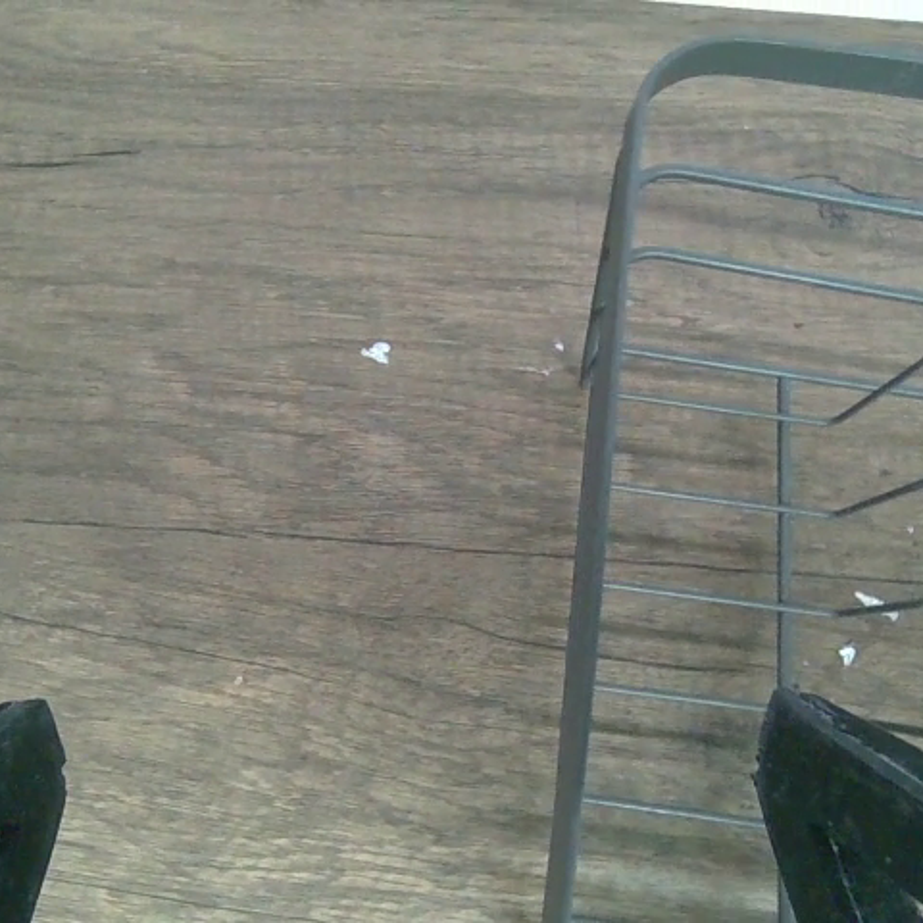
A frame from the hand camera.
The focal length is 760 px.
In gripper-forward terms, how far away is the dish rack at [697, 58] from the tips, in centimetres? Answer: 10.7 centimetres along the approach axis.
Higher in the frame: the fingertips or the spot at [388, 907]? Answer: The fingertips are higher in the frame.
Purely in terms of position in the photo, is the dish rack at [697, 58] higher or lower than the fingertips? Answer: The dish rack at [697, 58] is higher in the photo.
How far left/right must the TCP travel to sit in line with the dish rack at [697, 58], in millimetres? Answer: From here, 61 millimetres to the right.
